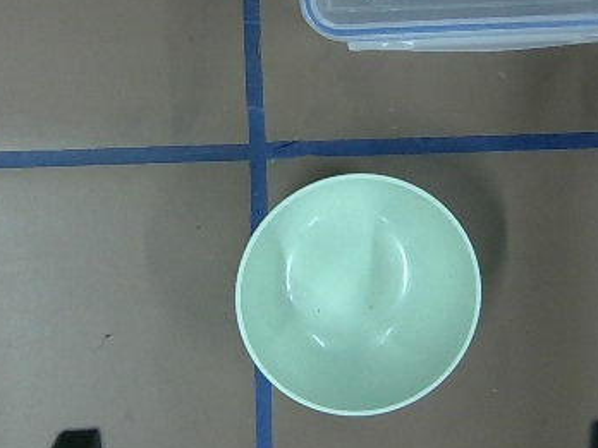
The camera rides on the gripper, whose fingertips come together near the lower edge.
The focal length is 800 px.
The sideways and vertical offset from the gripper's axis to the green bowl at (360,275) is 3.4 centimetres to the right and 5.0 centimetres down.
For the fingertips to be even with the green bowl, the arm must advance 31.5 centimetres.
